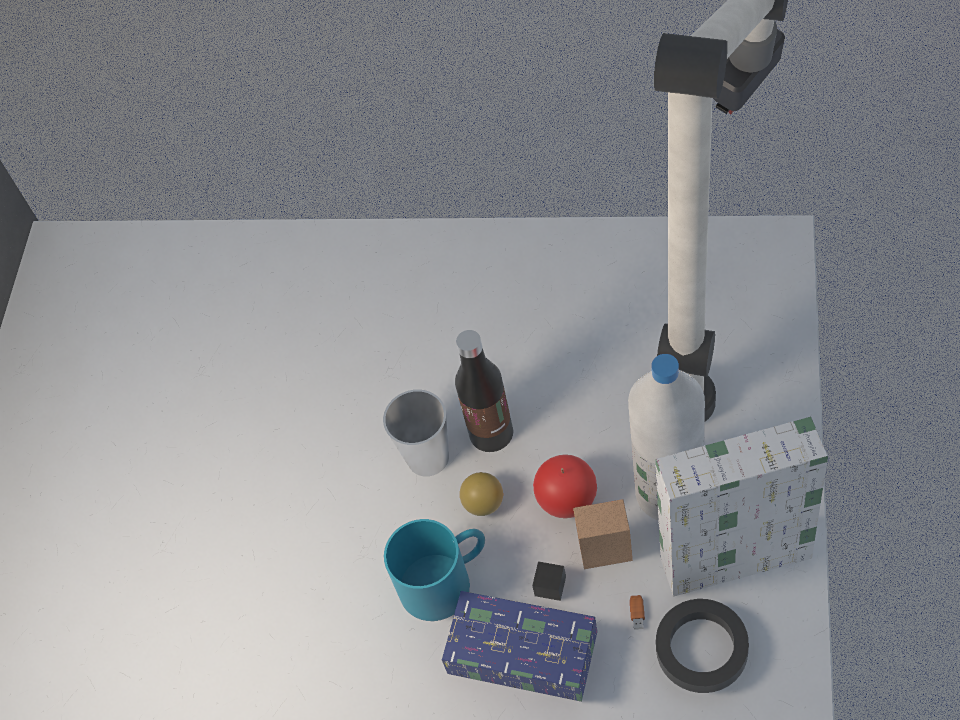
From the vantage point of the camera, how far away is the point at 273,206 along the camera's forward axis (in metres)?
3.327

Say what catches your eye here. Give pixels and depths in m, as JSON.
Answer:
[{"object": "USB stick", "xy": [637, 611], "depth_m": 1.791}]

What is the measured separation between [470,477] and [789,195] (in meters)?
1.543

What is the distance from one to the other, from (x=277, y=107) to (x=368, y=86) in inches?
8.80

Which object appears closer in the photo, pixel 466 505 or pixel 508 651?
pixel 508 651

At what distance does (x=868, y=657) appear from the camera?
2600 millimetres

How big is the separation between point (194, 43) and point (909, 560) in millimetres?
2125

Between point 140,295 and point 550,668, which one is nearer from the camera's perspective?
point 550,668

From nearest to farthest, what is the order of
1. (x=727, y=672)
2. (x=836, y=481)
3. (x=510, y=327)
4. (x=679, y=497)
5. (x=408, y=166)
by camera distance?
(x=679, y=497) < (x=727, y=672) < (x=510, y=327) < (x=836, y=481) < (x=408, y=166)

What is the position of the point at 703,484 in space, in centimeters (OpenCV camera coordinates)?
(24.3, 13.5, 158.2)

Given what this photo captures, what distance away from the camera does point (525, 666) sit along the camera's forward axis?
5.673 ft

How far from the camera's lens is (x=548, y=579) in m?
1.802

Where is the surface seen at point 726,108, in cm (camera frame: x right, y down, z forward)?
(32.4, -33.1, 191.7)

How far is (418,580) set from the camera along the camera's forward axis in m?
1.856

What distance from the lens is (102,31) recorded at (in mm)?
3703

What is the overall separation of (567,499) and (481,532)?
4.57 inches

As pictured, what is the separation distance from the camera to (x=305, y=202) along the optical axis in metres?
3.321

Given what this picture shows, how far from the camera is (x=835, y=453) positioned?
2.820m
